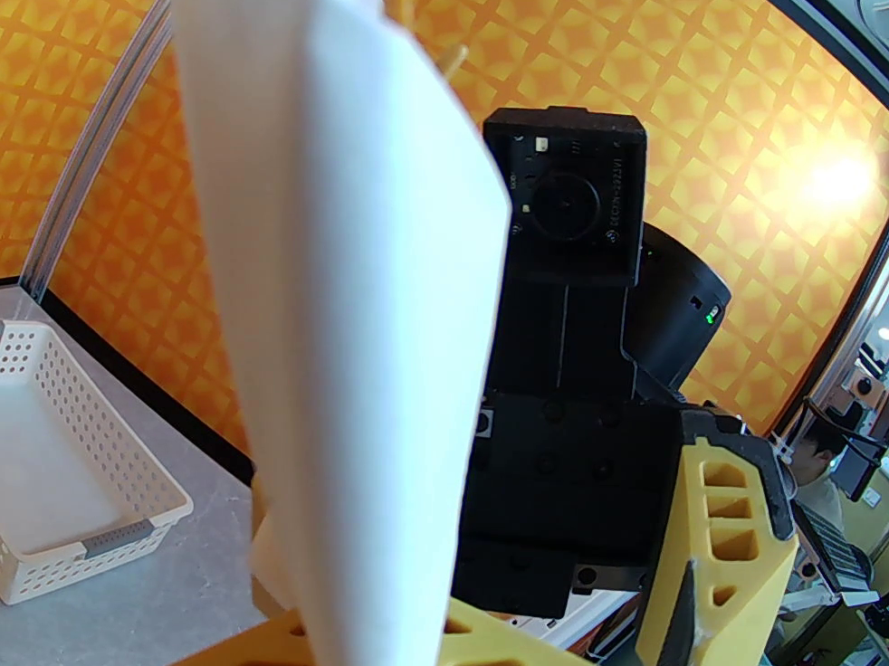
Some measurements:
- In the tool frame, what is the left/right and up/down move toward the napkin at (342, 290)? Answer in mm. A rough figure will do.
- right: 3 mm and up: 65 mm
- Camera distance of the napkin at (342, 290)? Answer in mm. A rough figure will do.
- 39 mm
